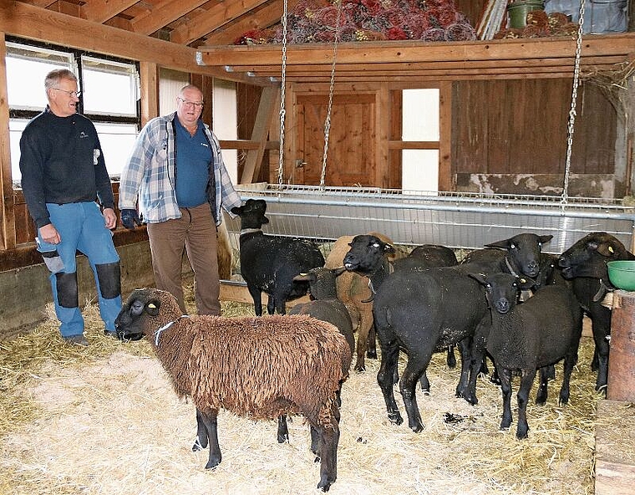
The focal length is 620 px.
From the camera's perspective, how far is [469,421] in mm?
4633

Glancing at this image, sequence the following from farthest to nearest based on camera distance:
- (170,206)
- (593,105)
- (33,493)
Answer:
(593,105)
(170,206)
(33,493)

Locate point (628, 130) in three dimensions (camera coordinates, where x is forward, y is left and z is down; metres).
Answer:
(7.76, -3.90, -1.47)

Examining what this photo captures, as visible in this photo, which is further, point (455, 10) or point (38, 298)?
point (455, 10)

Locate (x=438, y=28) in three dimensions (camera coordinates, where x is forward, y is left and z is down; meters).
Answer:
(8.31, -1.62, -2.93)

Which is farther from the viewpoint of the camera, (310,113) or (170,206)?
(310,113)

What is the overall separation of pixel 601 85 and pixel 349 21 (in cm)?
387

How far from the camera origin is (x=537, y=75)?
9820 millimetres

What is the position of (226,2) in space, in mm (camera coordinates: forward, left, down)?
(8883, 1311, -3502)

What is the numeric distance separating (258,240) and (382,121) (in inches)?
232

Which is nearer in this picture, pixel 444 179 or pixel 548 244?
pixel 548 244

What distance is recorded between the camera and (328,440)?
362cm

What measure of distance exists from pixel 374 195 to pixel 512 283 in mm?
2704

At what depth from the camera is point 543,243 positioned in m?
5.63

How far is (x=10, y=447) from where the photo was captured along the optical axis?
4.17 meters

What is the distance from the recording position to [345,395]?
5113 mm

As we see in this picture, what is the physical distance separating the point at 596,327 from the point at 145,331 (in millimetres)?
3677

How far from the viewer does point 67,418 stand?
4.63m

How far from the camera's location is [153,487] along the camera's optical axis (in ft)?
12.1

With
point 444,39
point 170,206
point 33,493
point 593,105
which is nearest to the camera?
point 33,493

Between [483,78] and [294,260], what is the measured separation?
5908mm

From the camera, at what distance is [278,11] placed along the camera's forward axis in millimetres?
10609

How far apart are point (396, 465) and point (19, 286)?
445cm
